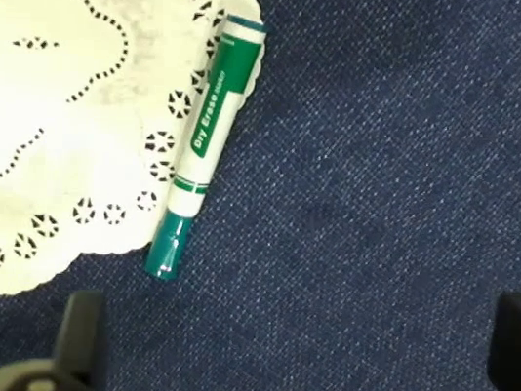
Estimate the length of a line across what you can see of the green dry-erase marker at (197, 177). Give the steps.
Real size ≈ 13.0 cm
Opposite edges: (166, 279), (248, 18)
Apparent size = √((248 - 166)² + (279 - 18)²) = 274 px
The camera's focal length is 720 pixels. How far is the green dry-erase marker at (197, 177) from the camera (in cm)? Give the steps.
Depth = focal length × real size / apparent size = 720 × 13.0 / 274 = 34.2 cm
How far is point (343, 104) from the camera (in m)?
0.35
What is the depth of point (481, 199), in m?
0.38
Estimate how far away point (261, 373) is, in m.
0.40
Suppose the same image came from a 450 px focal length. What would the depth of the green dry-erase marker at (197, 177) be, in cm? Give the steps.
Depth = focal length × real size / apparent size = 450 × 13.0 / 274 = 21.4 cm
